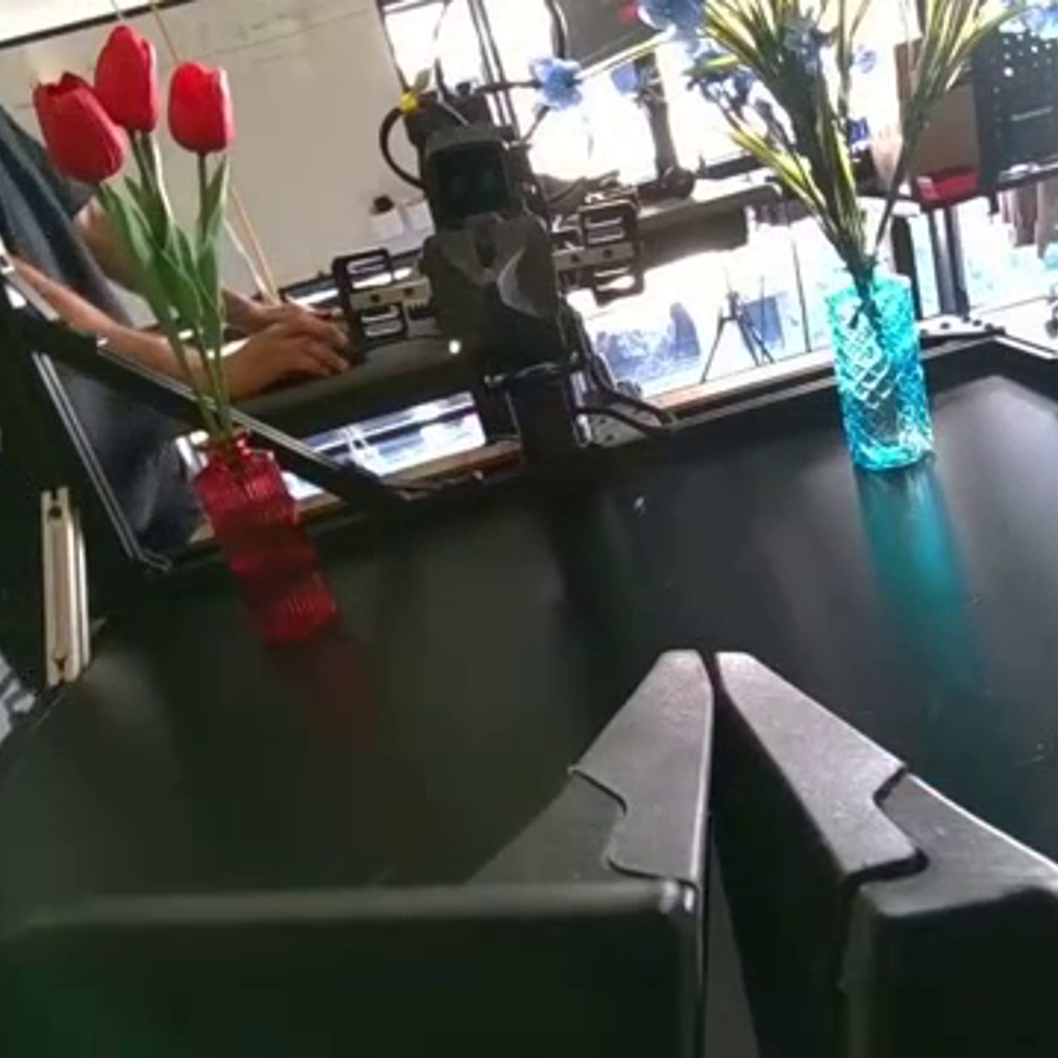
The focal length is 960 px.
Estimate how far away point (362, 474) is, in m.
0.741
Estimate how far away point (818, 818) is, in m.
0.068
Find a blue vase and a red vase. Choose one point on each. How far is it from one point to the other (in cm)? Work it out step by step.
Blue vase: pixel (871, 336), depth ≈ 59.8 cm
Red vase: pixel (245, 498), depth ≈ 59.4 cm
Gap in the image plane ≈ 40.4 cm
Depth gap = 59.8 - 59.4 = 0.4 cm
Straight-line distance = √(gap in the image plane² + depth gap²) = √(40.4² + 0.4²) = 40.4 cm
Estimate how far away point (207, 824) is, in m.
0.439
